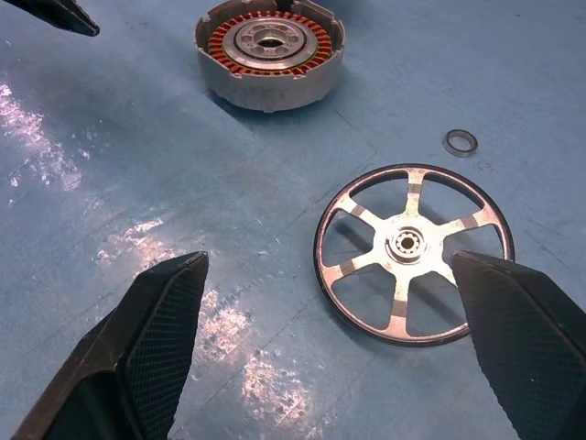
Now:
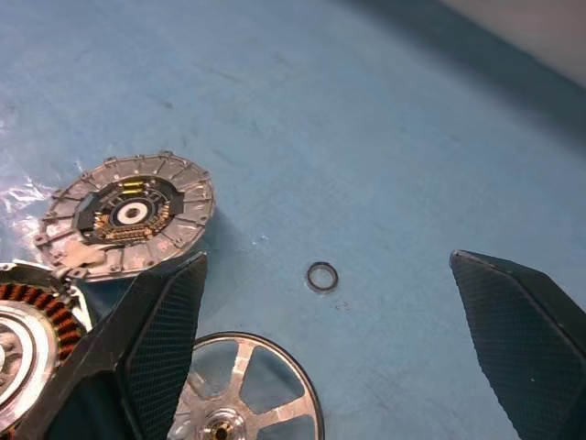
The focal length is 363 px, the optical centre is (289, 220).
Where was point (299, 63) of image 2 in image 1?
out of view
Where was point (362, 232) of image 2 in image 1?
[490, 105]
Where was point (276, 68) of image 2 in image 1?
out of view
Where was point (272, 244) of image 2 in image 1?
[405, 117]
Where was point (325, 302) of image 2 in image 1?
[466, 164]
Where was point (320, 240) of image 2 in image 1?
[450, 113]
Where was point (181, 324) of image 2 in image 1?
on the gripper
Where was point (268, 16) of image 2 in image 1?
out of view
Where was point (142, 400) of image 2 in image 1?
on the gripper
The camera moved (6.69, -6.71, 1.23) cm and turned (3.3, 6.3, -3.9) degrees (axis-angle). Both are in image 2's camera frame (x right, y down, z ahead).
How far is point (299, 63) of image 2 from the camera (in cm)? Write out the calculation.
Match in image 1: out of view, so can't triangulate
Estimated depth ≈ 36.7 cm
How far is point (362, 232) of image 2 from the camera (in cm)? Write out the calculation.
Match in image 1: (490, 105)
Lens distortion: small
Without the rotation = (490, 105) rotated by (-3.3, -6.3, 3.9) degrees = (444, 145)
Parallax in y = 145 - 232 = -87 px
Pixels from centre = 145 - 220 = -75 px
Depth = (focal length * move down - pixels from centre * move ahead) / parallax = (363 * (-6.71) - (-75) * 1.23) / (-87) = (-2435.73 - (-92.25)) / (-87) = -2343.48 / (-87) = 26.9 cm
